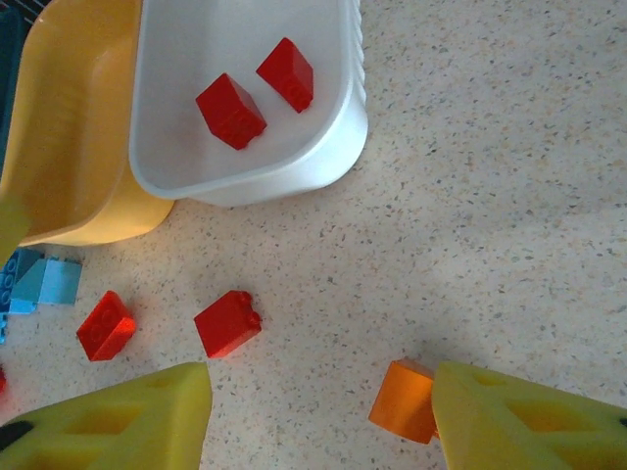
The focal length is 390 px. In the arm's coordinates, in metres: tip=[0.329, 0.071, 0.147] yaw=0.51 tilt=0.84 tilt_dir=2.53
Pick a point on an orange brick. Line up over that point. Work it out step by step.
Orange brick: at (403, 399)
Spot straight below the gripper: (417, 363)
Error right in the picture ~ -0.007 m
Error up in the picture ~ -0.017 m
Picture right, in the arm's axes = (cos(yaw), sin(yaw)) = (cos(0.51), sin(0.51)) = (0.873, 0.488)
Picture up, in the arm's axes = (-sin(yaw), cos(yaw)) = (-0.488, 0.873)
Move = error right * picture right + error up * picture up = -0.007 * (0.873, 0.488) + (-0.017) * (-0.488, 0.873) = (0.002, -0.018) m
Goal = tip + move = (0.329, 0.071) + (0.002, -0.018) = (0.331, 0.053) m
Length of the move = sqrt(0.002**2 + (-0.018)**2) = 0.018 m
Lined up to begin with (within 0.02 m)? 0.018 < 0.02, so yes
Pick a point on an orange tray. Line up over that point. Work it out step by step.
Orange tray: at (68, 147)
Spot straight below the gripper: (417, 363)
Error right in the picture ~ -0.331 m
Error up in the picture ~ 0.203 m
Picture right, in the arm's axes = (cos(yaw), sin(yaw)) = (cos(0.51), sin(0.51)) = (0.873, 0.488)
Picture up, in the arm's axes = (-sin(yaw), cos(yaw)) = (-0.488, 0.873)
Move = error right * picture right + error up * picture up = -0.331 * (0.873, 0.488) + 0.203 * (-0.488, 0.873) = (-0.388, 0.016) m
Goal = tip + move = (0.329, 0.071) + (-0.388, 0.016) = (-0.059, 0.087) m
Length of the move = sqrt((-0.388)**2 + 0.016**2) = 0.388 m
Lined up to begin with (within 0.02 m)? 0.388 >= 0.02, so no
